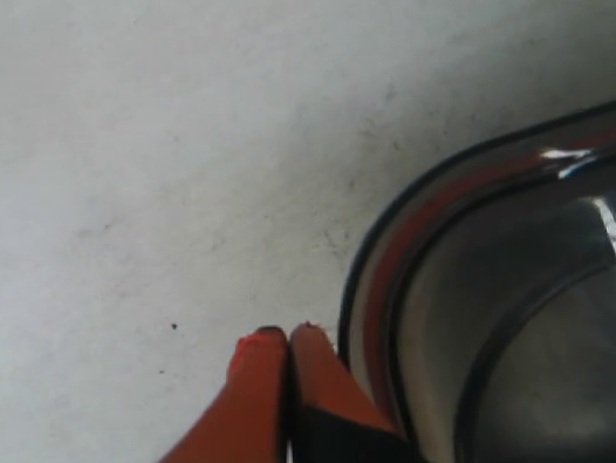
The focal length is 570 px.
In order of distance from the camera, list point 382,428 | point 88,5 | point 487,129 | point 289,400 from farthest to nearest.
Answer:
point 487,129 > point 88,5 > point 289,400 > point 382,428

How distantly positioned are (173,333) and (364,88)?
8.9 centimetres

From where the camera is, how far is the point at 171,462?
71 millimetres

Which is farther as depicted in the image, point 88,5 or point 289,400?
point 88,5

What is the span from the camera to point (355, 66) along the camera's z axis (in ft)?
0.53

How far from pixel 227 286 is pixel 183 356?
0.080 feet

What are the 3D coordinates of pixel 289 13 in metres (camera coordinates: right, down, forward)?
(-0.005, -0.059, 0.155)

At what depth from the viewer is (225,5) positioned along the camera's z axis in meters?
0.15

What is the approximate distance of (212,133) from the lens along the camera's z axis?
15.8cm

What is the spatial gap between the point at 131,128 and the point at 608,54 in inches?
5.38

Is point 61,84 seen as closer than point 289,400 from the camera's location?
No

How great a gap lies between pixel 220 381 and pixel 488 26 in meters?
0.13

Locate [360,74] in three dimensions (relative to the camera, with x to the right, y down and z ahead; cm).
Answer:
(1.4, -4.4, 16.1)

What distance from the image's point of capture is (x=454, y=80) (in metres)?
0.17

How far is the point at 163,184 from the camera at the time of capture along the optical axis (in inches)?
6.24

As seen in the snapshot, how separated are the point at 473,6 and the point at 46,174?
0.13 m

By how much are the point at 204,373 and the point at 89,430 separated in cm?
3.7

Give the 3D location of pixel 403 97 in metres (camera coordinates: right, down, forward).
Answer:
(0.027, -0.038, 0.164)

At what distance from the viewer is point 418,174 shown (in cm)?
16.8

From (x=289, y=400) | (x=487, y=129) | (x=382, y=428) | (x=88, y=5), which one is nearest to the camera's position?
(x=382, y=428)

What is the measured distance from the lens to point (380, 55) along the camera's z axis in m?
0.16

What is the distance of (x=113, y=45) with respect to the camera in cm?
15.0

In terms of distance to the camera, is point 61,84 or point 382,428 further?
point 61,84
